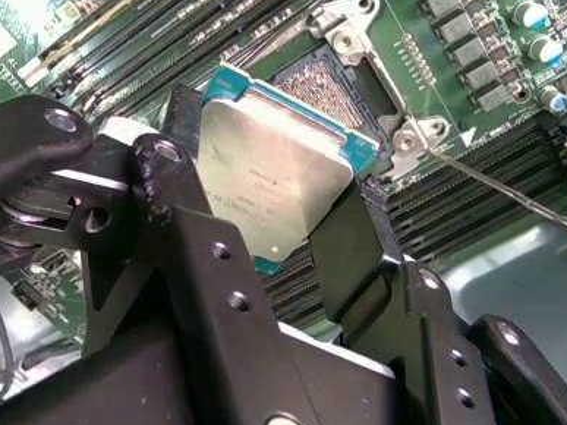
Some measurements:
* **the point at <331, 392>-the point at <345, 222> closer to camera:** the point at <331, 392>
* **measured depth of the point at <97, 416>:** 6.1 cm
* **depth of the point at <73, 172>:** 10.1 cm
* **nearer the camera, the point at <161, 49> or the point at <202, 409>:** the point at <202, 409>
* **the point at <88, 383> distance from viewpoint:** 6.3 cm
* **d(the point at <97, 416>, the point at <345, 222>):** 9.3 cm
